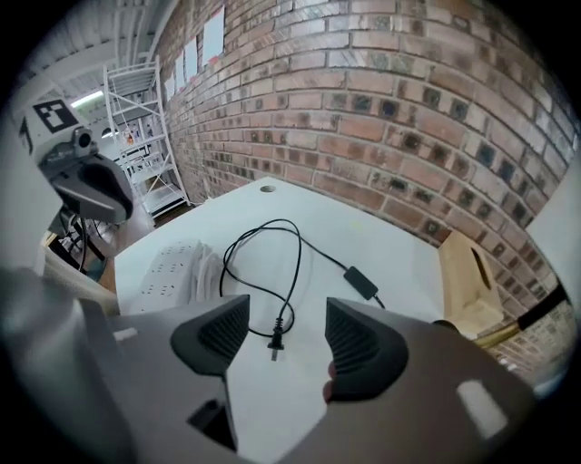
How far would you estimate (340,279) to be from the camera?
0.227 metres

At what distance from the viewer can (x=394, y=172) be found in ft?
0.950

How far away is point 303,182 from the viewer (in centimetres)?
48.3

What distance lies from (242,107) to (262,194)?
1.325 ft

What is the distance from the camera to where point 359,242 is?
297 millimetres

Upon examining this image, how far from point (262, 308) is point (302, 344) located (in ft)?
0.250

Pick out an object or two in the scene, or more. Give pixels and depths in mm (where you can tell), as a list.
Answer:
- wooden box (472, 273)
- inline block (362, 282): 199 mm
- white power strip (168, 276): 172 mm

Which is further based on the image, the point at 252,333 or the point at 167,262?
the point at 167,262

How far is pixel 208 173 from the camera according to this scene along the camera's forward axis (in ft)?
2.999

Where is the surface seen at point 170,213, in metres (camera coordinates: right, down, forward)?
(-1.693, -0.241, 1.579)

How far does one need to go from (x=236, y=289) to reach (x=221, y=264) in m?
0.064

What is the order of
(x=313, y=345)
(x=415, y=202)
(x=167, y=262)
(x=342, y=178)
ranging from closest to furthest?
1. (x=313, y=345)
2. (x=167, y=262)
3. (x=415, y=202)
4. (x=342, y=178)

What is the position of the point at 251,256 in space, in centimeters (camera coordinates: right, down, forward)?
(-7.3, 5.0, 25.8)

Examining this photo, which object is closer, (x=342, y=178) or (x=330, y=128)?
(x=330, y=128)

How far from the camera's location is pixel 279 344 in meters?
0.131

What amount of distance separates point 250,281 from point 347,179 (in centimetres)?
37.7

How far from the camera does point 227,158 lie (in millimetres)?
676

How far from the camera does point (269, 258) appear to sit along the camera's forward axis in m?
0.256
